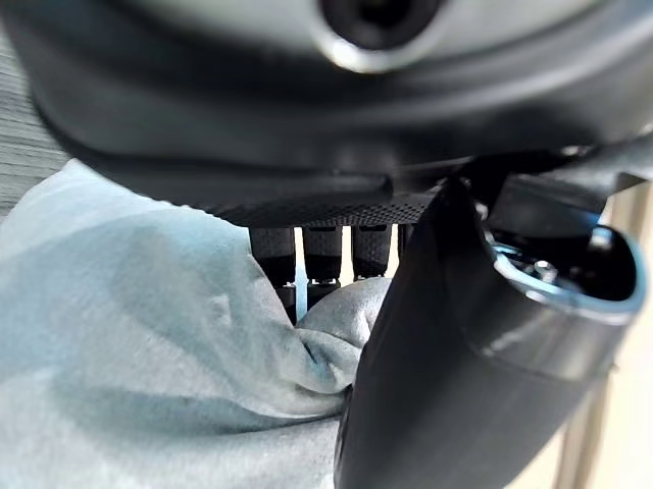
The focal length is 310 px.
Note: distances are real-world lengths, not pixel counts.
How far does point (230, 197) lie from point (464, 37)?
52 millimetres

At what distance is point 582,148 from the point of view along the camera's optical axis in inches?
2.21

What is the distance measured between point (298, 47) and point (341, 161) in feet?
0.065

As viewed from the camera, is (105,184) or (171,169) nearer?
(171,169)

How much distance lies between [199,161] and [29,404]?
0.404 ft

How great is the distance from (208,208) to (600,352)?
0.284 ft

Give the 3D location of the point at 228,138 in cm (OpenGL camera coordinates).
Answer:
(-2.0, 2.1, -5.6)

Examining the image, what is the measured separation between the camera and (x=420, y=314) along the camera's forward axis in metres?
0.074

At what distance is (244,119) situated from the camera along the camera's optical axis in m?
0.053

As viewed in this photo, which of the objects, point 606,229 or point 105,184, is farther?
point 105,184

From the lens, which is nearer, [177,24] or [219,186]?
[177,24]

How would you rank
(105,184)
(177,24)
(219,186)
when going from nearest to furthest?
(177,24) < (219,186) < (105,184)

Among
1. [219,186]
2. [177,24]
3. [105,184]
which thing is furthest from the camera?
[105,184]

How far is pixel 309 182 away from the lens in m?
0.064

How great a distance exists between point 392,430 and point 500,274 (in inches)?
2.06

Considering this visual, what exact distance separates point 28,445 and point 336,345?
0.381 feet

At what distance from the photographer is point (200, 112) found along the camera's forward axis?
52 millimetres

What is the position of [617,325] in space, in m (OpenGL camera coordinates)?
(0.047, -0.012, -0.052)

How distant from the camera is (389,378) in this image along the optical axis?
3.30 inches

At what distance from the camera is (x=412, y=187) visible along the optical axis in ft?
0.232

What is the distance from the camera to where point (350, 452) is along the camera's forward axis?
99 mm

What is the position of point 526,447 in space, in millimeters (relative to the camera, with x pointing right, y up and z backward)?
(44, -45, -73)

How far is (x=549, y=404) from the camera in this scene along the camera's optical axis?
6.3cm
